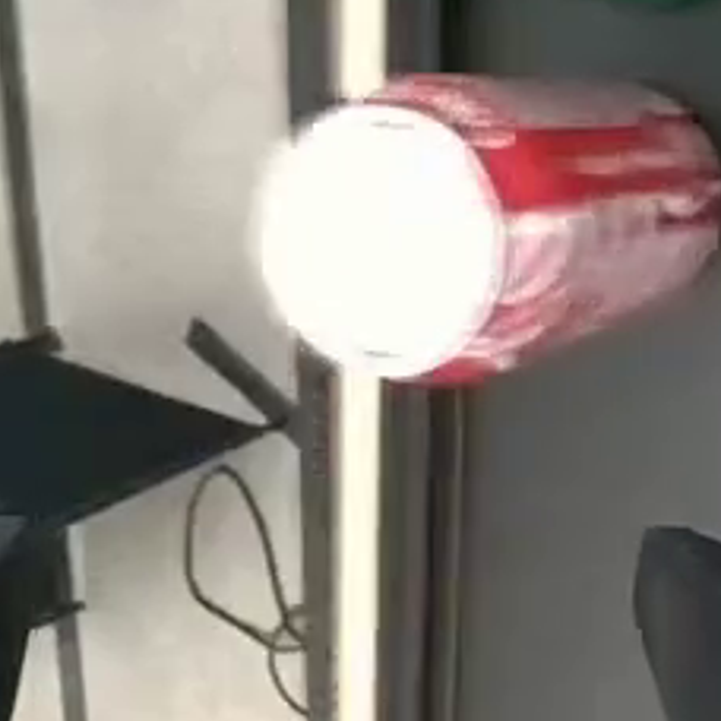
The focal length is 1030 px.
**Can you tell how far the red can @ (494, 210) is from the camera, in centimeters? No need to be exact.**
19

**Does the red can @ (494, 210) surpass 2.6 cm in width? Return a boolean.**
True

